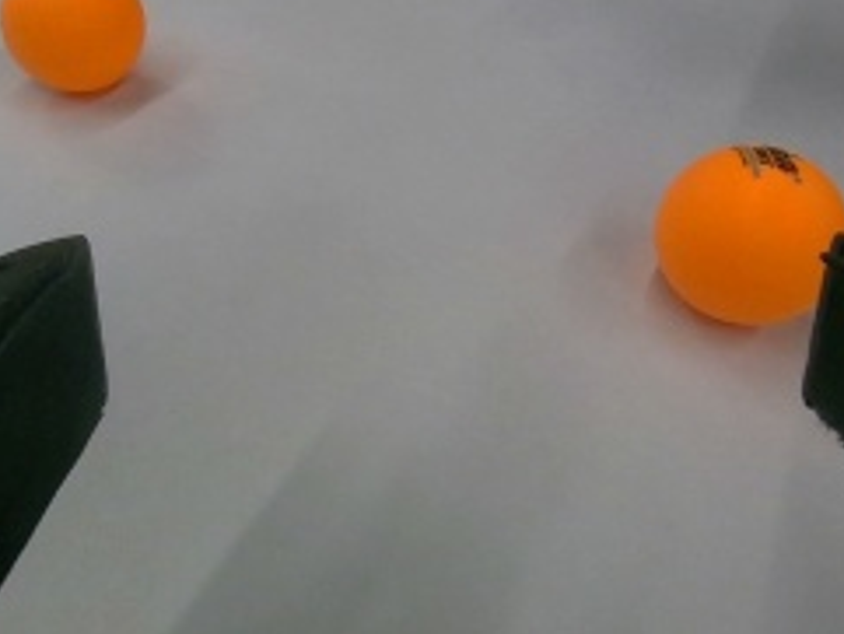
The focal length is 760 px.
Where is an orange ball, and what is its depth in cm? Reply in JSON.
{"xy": [754, 211], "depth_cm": 15.5}
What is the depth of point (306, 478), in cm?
14.4
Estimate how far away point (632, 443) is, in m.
0.15
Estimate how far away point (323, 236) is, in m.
0.19
